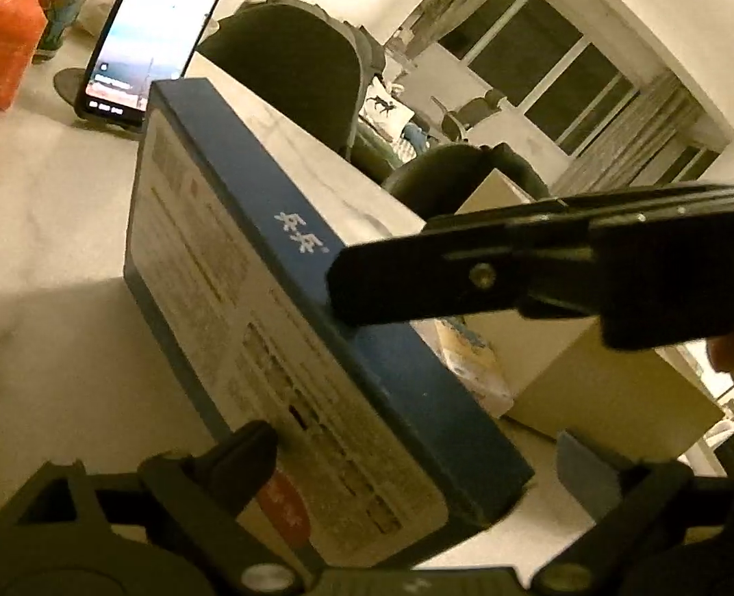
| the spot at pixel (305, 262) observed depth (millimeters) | 128 |
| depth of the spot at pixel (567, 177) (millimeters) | 4678 |
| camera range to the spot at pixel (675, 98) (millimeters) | 4096 |
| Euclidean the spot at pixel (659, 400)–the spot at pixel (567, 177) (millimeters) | 4827 |
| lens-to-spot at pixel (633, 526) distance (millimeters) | 67 |
